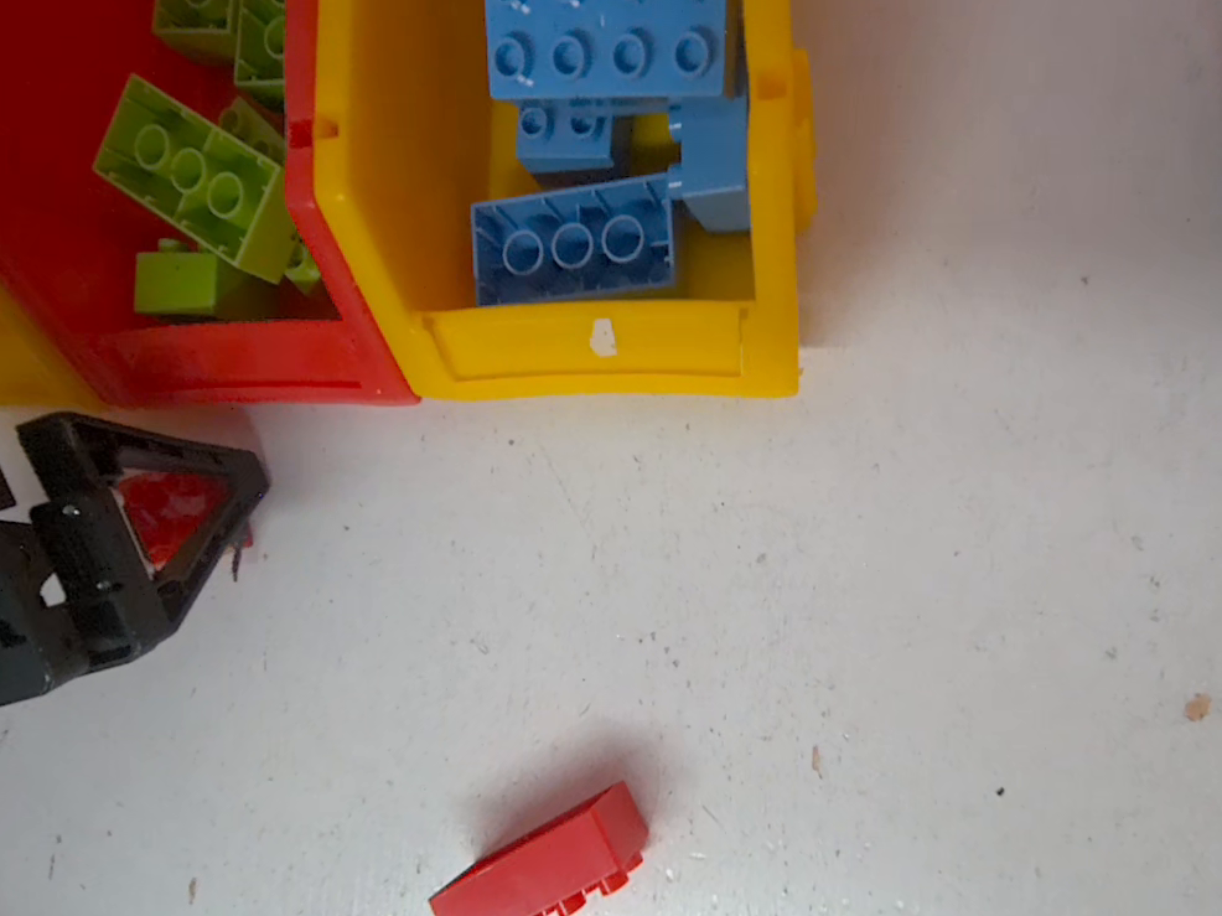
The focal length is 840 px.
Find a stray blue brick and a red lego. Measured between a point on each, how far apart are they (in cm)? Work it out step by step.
Stray blue brick: at (564, 243), depth ≈ 25.9 cm
Red lego: at (573, 858), depth ≈ 25.2 cm
Difference in the image plane ≈ 17.6 cm
Depth difference = 25.9 - 25.2 = 0.7 cm
Straight-line distance = √(difference in the image plane² + depth difference²) = √(17.6² + 0.7²) = 17.6 cm
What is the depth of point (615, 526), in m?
0.280
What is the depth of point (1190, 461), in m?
0.239
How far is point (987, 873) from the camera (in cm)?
25.3
